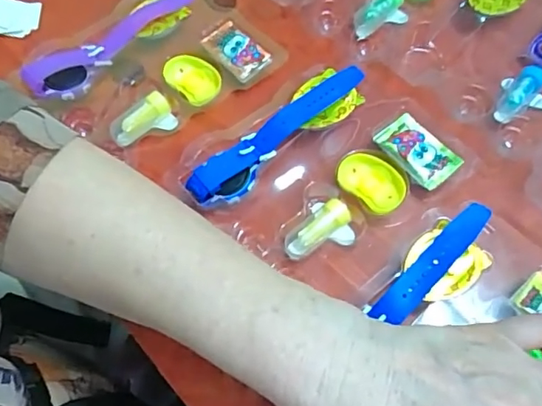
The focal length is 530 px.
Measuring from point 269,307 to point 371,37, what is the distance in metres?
0.259

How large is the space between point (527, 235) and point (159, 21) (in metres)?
0.308

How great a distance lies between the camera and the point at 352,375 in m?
0.221

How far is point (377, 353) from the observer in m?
0.228

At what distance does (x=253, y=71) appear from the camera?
39.1 centimetres

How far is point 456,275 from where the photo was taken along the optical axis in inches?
12.27

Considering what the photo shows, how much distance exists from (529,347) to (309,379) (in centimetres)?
11.3

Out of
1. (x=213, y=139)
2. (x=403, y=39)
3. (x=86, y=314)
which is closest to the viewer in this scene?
(x=213, y=139)

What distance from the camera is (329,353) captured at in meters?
0.224

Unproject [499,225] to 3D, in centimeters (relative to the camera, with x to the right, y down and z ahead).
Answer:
(15.2, 1.5, 34.9)

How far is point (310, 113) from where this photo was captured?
0.362 metres

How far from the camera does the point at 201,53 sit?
1.321 ft

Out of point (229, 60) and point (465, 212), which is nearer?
point (465, 212)

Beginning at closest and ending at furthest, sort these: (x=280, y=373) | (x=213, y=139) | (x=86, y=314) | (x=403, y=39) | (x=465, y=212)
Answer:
(x=280, y=373)
(x=465, y=212)
(x=213, y=139)
(x=403, y=39)
(x=86, y=314)

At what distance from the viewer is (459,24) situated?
402 mm

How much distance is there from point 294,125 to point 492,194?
5.54 inches

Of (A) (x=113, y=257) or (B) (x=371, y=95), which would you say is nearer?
(A) (x=113, y=257)

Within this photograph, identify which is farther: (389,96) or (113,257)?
(389,96)

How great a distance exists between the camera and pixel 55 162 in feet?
0.794

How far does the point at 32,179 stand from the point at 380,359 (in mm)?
174

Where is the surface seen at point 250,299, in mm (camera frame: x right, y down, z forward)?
(-9, 42, 230)

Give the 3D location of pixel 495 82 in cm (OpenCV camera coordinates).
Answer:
(16.3, -8.8, 38.2)

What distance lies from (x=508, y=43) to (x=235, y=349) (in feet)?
1.034
